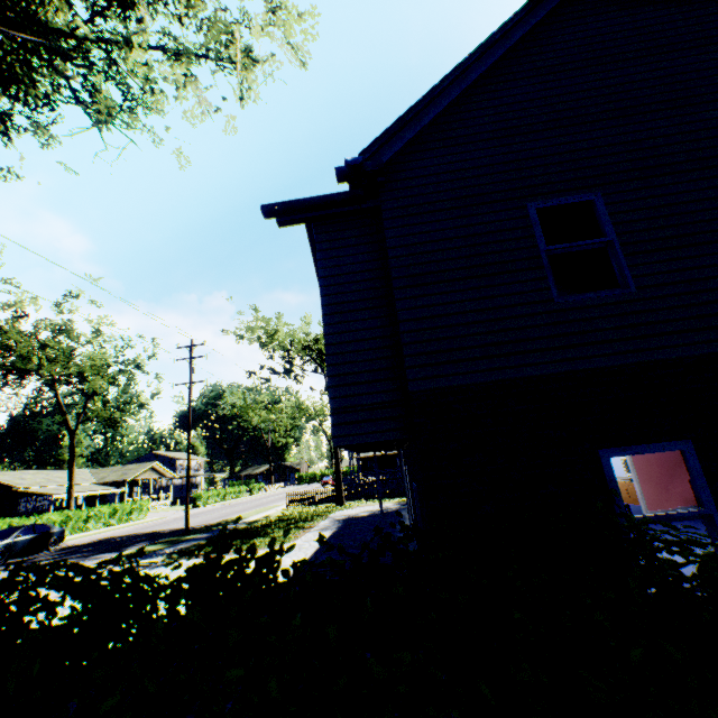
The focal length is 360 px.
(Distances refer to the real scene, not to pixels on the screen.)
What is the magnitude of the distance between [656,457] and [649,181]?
12105 mm

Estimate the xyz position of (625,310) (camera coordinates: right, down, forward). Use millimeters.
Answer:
(3462, -634, 4664)

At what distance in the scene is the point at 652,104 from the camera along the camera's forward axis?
18.0 feet

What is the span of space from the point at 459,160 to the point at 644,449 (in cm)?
470

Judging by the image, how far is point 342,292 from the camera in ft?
18.9

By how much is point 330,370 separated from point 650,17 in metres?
7.91

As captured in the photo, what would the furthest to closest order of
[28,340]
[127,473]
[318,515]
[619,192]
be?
1. [127,473]
2. [28,340]
3. [318,515]
4. [619,192]

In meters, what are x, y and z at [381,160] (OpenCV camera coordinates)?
(0.33, -2.85, 5.17)

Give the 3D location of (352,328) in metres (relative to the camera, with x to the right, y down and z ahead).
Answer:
(-0.10, -0.48, 5.56)

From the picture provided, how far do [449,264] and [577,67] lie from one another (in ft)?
13.6

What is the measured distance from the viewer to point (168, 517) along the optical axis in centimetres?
3444

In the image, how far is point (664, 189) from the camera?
5.08 metres

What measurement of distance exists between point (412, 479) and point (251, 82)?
13.4m

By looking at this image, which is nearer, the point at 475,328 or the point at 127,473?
the point at 475,328

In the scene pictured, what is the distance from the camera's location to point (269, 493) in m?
62.7

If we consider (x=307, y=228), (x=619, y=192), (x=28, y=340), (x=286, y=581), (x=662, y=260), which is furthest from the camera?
(x=28, y=340)

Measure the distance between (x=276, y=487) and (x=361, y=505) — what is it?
175ft

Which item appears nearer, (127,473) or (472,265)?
(472,265)

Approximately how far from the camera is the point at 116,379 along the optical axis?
124ft

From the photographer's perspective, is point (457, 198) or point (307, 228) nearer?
point (457, 198)

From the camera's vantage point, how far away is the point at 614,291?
4734mm

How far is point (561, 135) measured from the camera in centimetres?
551

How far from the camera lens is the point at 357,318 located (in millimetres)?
5598
